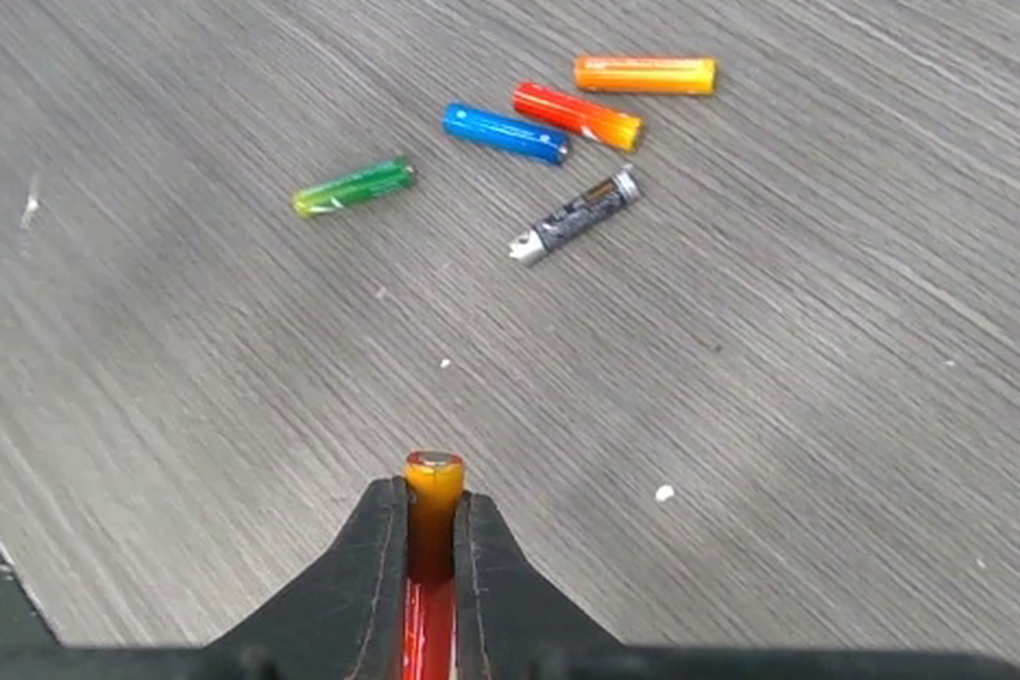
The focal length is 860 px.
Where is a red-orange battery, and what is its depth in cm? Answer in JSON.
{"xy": [548, 105], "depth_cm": 26.8}
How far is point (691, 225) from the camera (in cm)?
25.7
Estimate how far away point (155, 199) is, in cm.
32.8
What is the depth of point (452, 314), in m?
0.28
